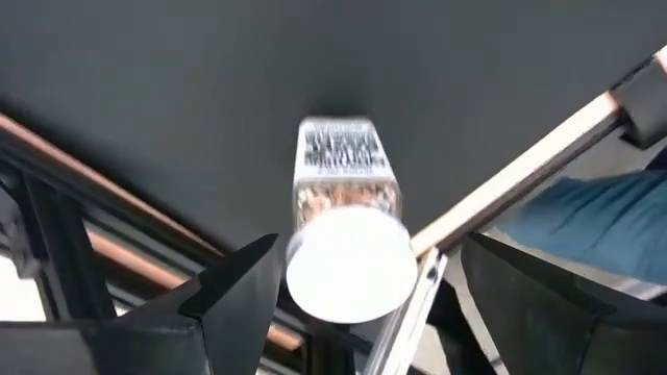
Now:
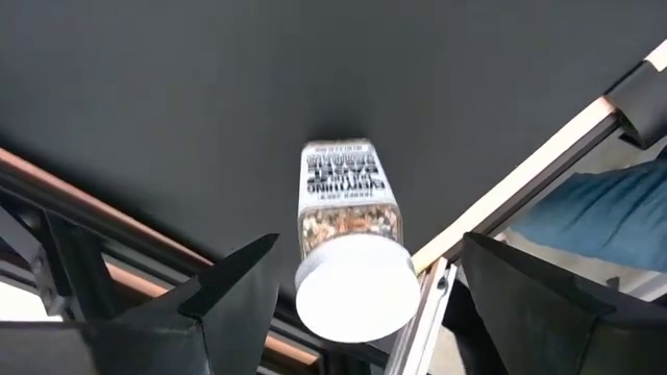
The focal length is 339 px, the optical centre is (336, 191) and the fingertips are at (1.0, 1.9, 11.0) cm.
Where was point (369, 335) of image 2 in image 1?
[360, 317]
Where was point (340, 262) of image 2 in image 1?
[336, 237]
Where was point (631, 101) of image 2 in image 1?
[635, 99]
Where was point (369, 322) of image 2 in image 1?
[363, 301]
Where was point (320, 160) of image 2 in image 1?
[319, 135]
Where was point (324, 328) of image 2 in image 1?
[314, 306]
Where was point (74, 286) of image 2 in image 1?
[50, 251]
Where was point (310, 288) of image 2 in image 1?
[302, 262]
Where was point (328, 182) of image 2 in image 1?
[327, 156]
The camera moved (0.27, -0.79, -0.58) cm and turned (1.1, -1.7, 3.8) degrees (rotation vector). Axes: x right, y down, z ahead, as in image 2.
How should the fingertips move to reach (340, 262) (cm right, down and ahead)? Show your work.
Match in image 1: (336, 237)
Lens distortion: small
With the camera's turn undone = (336, 237) rotated by (-1.1, 1.7, -3.8) degrees = (349, 243)
Disparity in y = 243 - 262 = -19 px
Pixels from centre = 243 - 191 = 52 px
Depth = (focal length · move down - pixels from centre · move ahead) / disparity = (339 · (-0.79) - 52 · (-0.58)) / (-19) = (-267.81 - (-30.16)) / (-19) = -237.65 / (-19) = 12.5 cm
Right of the camera = (x - centre x) · depth / focal length = (340 - 336) · 12.5 / 339 = 0.1 cm
Down from the camera = (y - centre y) · depth / focal length = (262 - 191) · 12.5 / 339 = 2.6 cm
From the fingertips = (right, down, depth) - fingertips = (0.1, 2.6, 12.5) - (1.0, 1.9, 11.0) = (-0.9, 0.7, 1.5) cm
Would the fingertips close on that exact spot? maybe
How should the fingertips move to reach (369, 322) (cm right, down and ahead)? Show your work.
Match in image 1: (363, 301)
Lens distortion: small
With the camera's turn undone = (363, 301) rotated by (-1.1, 1.7, -3.8) degrees = (381, 306)
Disparity in y = 306 - 322 = -16 px
Pixels from centre = 306 - 191 = 115 px
Depth = (focal length · move down - pixels from centre · move ahead) / disparity = (339 · (-0.79) - 115 · (-0.58)) / (-16) = (-267.81 - (-66.7)) / (-16) = -201.11 / (-16) = 12.6 cm
Right of the camera = (x - centre x) · depth / focal length = (369 - 336) · 12.6 / 339 = 1.2 cm
Down from the camera = (y - centre y) · depth / focal length = (322 - 191) · 12.6 / 339 = 4.9 cm
From the fingertips = (right, down, depth) - fingertips = (1.2, 4.9, 12.6) - (1.0, 1.9, 11.0) = (0.2, 3.0, 1.6) cm
Would the fingertips close on that exact spot? no
